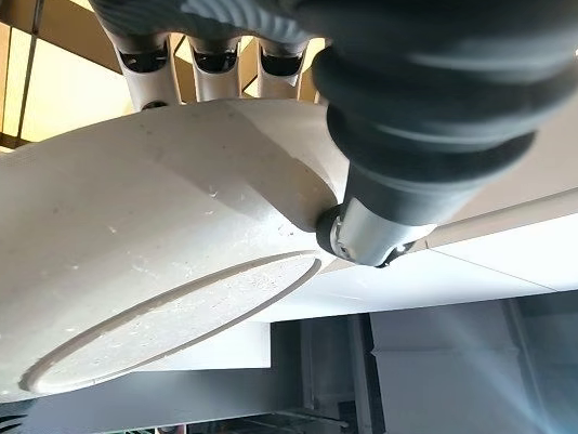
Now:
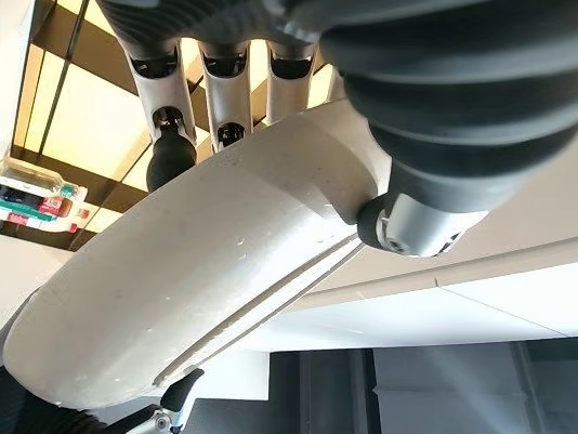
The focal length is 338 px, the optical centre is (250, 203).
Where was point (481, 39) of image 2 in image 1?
on the gripper
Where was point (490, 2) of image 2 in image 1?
on the gripper
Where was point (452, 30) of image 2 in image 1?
on the gripper
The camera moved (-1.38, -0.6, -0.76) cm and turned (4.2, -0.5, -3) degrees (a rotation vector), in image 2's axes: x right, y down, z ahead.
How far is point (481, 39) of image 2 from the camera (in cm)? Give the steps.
Same point in image 1: it moves with the camera, so can't triangulate
Depth ≈ 4.6 cm
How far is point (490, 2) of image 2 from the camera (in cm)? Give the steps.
Same point in image 1: it moves with the camera, so can't triangulate
Depth ≈ 4.3 cm
